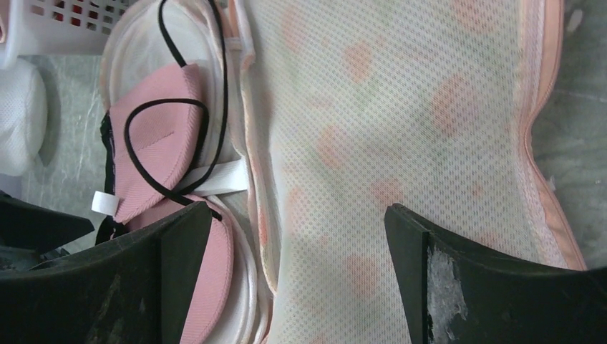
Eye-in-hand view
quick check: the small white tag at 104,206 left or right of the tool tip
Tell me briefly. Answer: Left, no doubt.
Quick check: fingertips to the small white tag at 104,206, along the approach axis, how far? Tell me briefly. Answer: Around 5.1cm to go.
